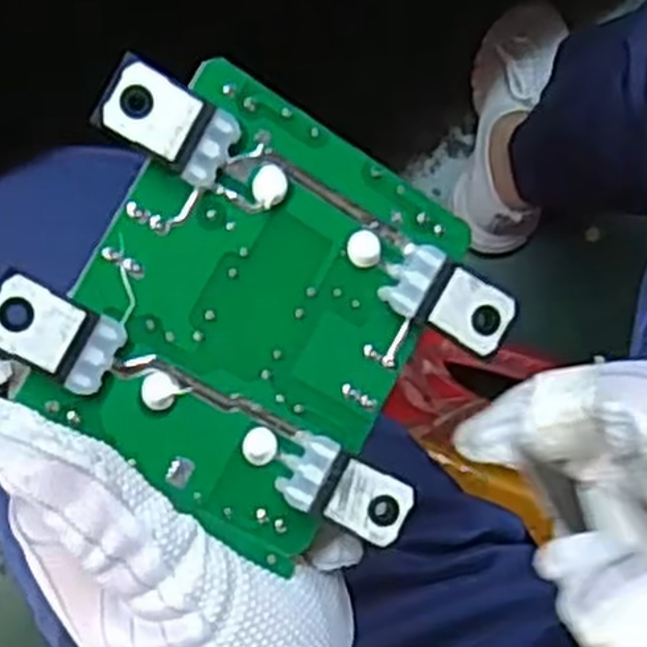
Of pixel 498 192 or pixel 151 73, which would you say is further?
pixel 498 192

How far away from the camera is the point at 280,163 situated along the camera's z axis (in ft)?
0.71

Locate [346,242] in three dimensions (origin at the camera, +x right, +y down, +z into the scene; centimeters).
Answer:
(0.5, -1.8, 22.3)

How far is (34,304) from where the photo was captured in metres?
0.19

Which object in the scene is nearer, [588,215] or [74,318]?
[74,318]

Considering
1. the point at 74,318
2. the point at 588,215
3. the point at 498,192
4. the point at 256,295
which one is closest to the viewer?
the point at 74,318

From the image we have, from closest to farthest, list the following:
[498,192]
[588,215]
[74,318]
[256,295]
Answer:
[74,318] < [256,295] < [498,192] < [588,215]

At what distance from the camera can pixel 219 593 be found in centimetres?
20.6

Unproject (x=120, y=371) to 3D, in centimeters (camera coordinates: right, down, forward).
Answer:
(-4.2, 1.0, 20.7)

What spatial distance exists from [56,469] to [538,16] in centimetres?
87.9

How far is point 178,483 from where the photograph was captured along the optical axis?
0.702 feet

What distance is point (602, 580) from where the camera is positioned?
19.3 centimetres

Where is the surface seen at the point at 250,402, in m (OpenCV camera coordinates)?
(-0.016, 0.017, 0.218)

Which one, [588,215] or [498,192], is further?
[588,215]

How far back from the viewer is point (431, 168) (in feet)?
3.28

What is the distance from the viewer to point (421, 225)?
230 mm

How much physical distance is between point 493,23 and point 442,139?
118 millimetres

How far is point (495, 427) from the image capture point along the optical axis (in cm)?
22.1

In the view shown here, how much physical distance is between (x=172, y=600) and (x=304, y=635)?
4.0cm

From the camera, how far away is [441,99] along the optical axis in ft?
3.27

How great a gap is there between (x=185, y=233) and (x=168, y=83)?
31 mm

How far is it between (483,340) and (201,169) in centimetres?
7.2

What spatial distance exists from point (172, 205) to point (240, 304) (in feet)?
0.09
